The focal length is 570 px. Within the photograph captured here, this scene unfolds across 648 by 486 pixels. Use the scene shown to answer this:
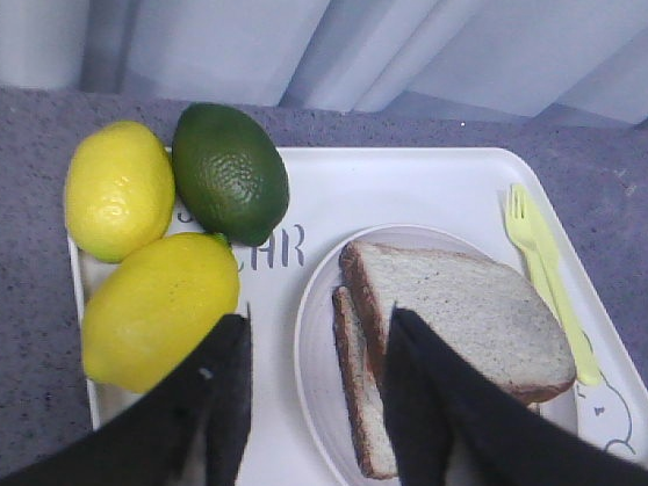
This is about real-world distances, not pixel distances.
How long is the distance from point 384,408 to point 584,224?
46.0 cm

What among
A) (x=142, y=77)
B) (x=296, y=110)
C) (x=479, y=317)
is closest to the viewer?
(x=479, y=317)

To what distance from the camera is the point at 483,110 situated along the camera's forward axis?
54.5 cm

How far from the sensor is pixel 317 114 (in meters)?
0.436

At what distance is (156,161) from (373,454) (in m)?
0.193

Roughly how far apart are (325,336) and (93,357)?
145 mm

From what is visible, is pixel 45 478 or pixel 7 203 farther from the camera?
pixel 7 203

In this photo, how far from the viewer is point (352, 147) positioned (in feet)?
1.381

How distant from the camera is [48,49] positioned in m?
0.323

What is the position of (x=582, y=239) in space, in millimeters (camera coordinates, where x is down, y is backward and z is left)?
(-3, -507, -227)

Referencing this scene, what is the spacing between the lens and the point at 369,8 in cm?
36.4

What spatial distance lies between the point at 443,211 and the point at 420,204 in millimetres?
20

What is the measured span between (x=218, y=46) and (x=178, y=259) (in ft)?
0.535

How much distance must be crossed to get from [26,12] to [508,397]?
0.316 meters

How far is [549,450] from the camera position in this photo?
2.74 inches

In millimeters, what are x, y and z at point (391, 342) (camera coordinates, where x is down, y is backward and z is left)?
(20, -113, -13)

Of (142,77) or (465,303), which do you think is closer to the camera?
(465,303)

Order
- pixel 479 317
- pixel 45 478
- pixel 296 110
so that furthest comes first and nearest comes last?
pixel 296 110
pixel 479 317
pixel 45 478

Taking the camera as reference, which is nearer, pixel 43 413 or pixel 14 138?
pixel 43 413

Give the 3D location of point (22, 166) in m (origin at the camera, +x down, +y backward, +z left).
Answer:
(-0.043, -0.318, 0.169)

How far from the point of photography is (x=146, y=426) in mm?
74

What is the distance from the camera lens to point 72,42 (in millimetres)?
333

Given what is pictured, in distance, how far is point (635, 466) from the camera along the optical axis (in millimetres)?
66
